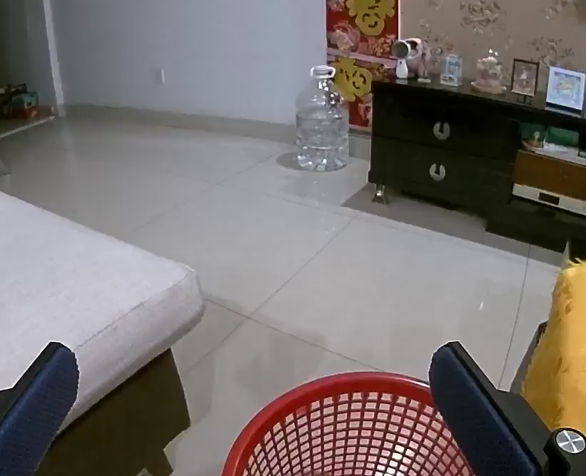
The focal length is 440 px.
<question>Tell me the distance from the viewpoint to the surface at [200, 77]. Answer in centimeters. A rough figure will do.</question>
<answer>235 cm from the camera.</answer>
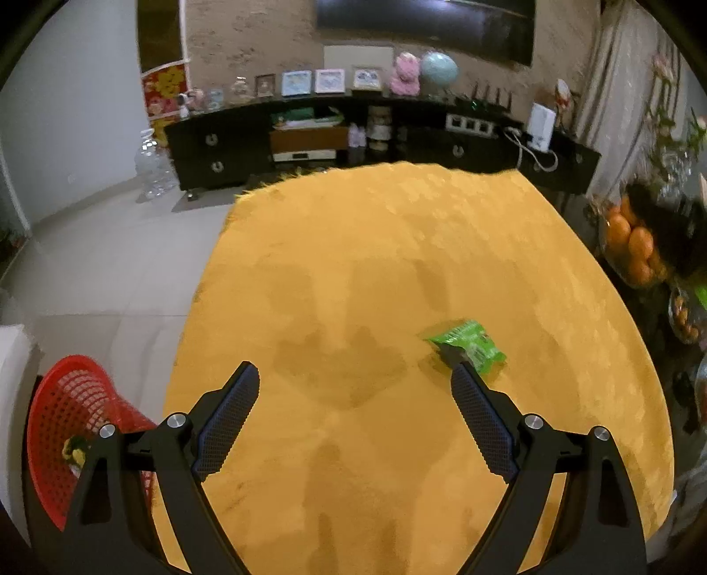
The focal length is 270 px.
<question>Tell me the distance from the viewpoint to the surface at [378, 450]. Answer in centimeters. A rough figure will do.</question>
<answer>17 cm from the camera.</answer>
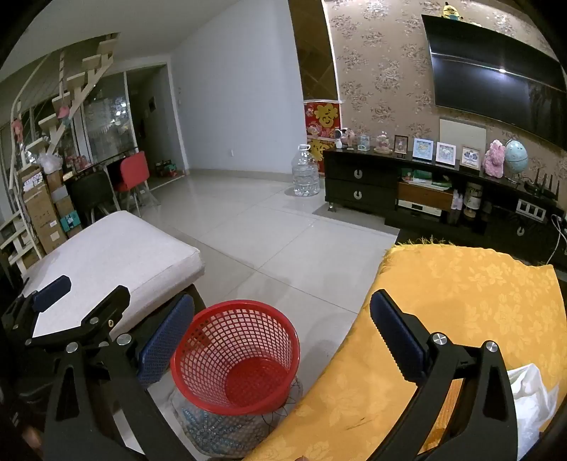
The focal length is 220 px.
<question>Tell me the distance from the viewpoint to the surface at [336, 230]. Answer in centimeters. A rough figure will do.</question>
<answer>131 cm from the camera.</answer>
